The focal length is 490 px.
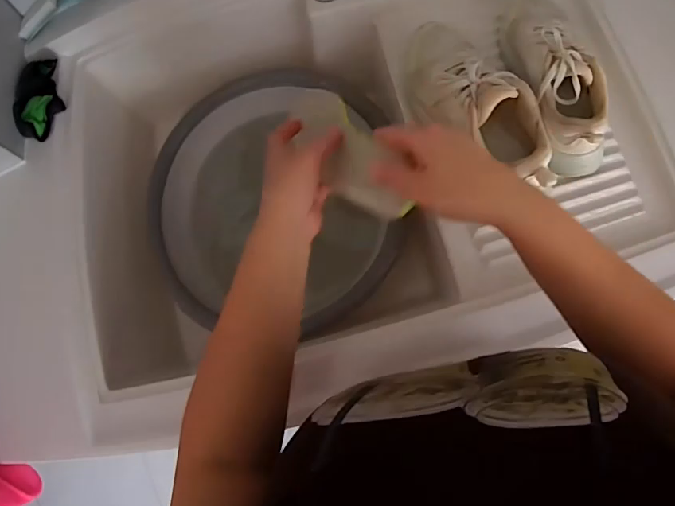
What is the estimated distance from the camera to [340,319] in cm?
64.3

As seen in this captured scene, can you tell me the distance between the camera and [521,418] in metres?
0.217

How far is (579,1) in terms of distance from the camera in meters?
0.531

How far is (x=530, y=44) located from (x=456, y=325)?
32.9cm

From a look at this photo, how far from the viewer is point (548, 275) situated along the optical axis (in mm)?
327

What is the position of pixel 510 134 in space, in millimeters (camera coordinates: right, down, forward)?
(191, -133, 509)

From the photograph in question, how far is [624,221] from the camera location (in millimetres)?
503

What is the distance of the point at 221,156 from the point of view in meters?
0.746

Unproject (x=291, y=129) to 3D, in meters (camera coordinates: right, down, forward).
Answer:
(-0.053, -0.132, 0.522)

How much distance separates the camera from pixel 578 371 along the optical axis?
0.763ft

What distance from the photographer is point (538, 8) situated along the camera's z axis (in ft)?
1.682

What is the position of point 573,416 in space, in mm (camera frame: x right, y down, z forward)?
(109, 83, 209)

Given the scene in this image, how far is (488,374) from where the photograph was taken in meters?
0.251
